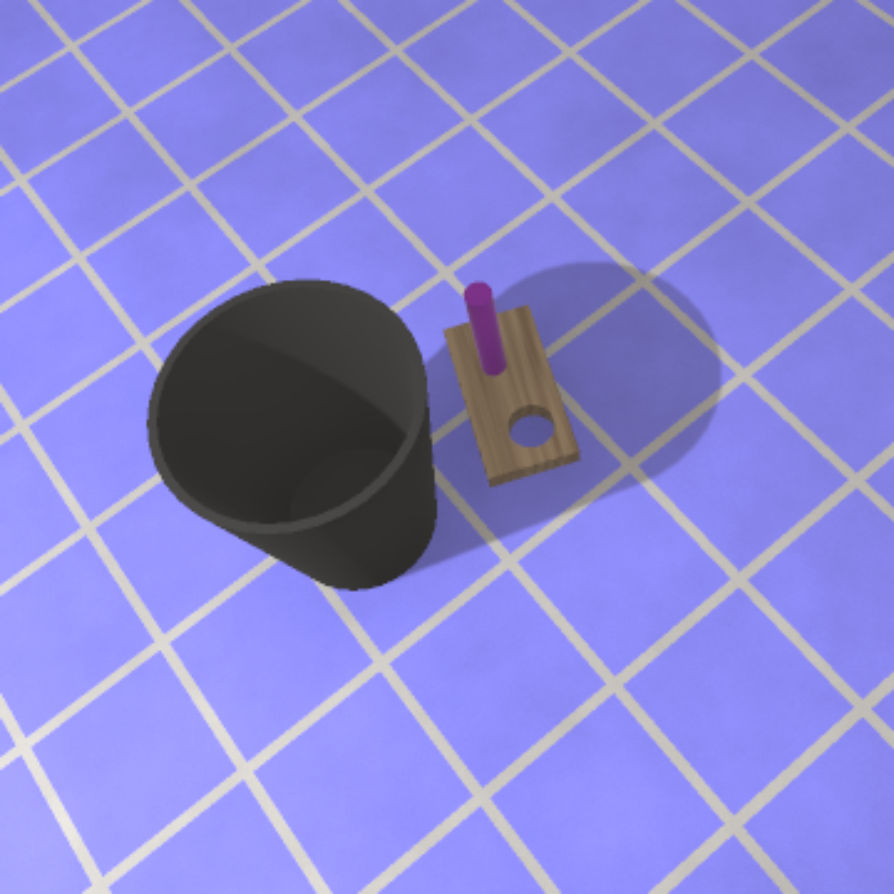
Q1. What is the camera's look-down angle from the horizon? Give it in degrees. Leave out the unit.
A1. 64

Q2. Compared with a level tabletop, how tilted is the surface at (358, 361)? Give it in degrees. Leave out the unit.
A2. 82

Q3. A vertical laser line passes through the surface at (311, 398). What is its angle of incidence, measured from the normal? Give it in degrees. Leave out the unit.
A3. 82

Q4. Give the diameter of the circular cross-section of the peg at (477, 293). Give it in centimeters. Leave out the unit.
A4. 1.0

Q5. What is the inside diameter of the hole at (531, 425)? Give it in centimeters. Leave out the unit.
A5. 1.8

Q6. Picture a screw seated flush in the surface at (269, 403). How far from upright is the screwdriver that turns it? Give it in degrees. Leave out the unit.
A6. 82

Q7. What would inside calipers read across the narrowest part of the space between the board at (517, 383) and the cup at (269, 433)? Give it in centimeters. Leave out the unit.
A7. 2.0

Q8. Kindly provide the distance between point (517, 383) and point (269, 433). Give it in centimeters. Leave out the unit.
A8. 9.6

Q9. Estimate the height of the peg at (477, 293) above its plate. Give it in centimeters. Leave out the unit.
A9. 5.0

